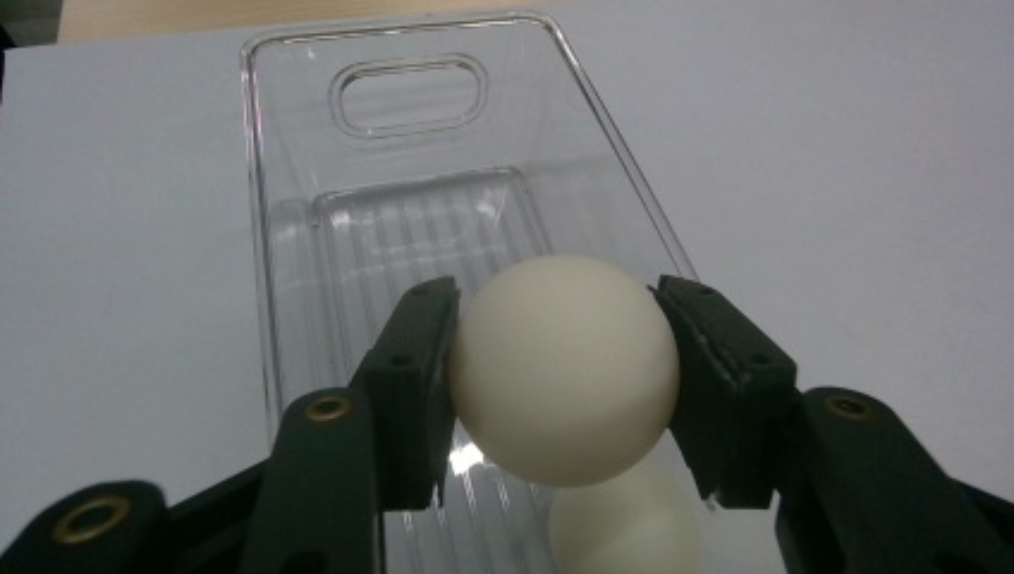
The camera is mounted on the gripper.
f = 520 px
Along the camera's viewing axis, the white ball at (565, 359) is three inches out.
